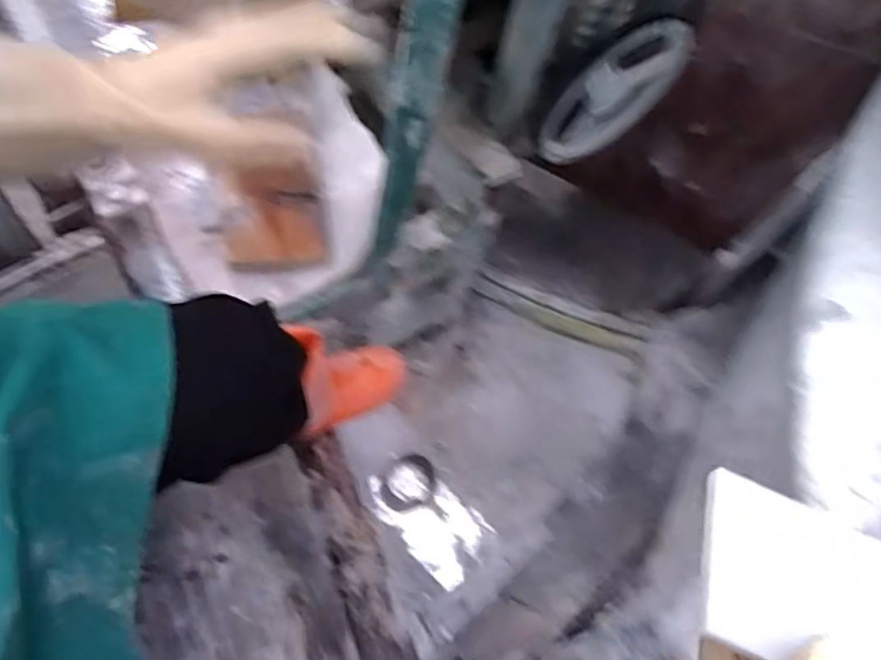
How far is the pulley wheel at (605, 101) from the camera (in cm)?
79.6
